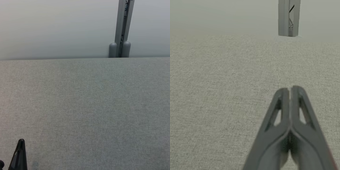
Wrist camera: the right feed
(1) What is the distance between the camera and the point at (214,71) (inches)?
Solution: 13.2 in.
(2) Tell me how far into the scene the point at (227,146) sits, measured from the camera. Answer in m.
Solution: The point at (227,146) sits about 0.234 m away.
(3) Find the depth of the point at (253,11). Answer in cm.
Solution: Approximately 71.5 cm.
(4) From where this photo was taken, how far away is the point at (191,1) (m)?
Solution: About 0.741 m from the camera.
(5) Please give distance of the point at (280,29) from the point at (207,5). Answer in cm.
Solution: That's roughly 23.9 cm.
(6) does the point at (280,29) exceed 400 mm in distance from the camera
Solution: Yes.
